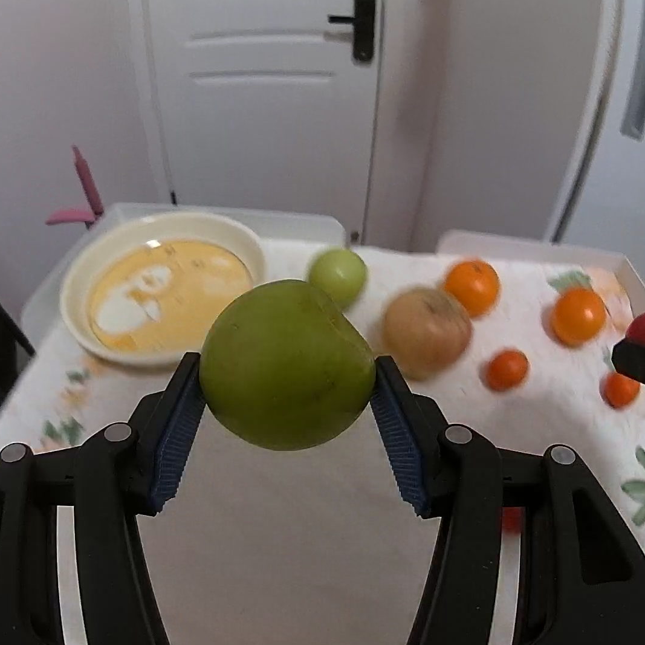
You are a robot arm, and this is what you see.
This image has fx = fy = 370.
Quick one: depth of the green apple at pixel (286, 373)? I'd say 9.1cm.
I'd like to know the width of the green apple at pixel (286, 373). Just about 4.7cm.
